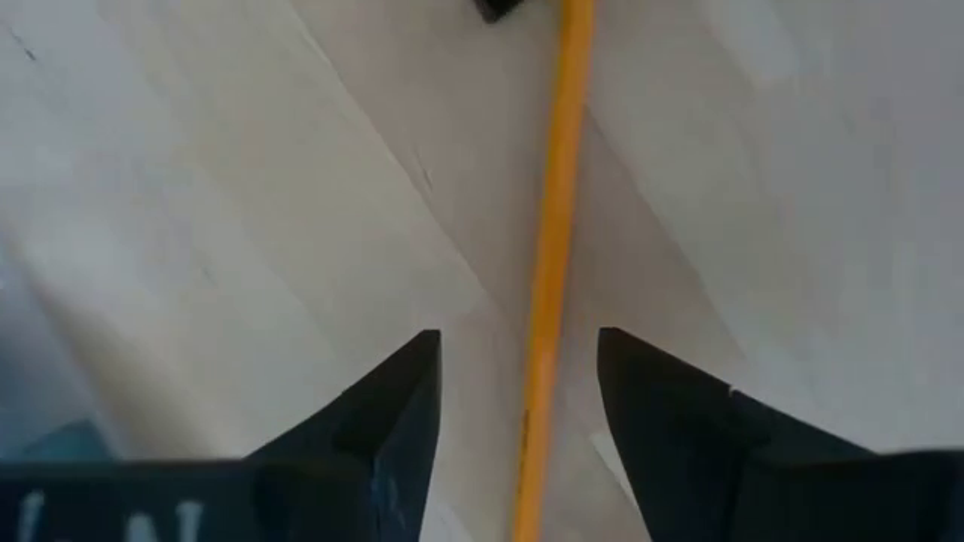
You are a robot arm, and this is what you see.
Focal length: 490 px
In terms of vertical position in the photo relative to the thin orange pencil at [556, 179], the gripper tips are further down.
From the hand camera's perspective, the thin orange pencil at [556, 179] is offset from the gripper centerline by 3 cm up.
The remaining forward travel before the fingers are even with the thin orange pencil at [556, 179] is 3 cm.
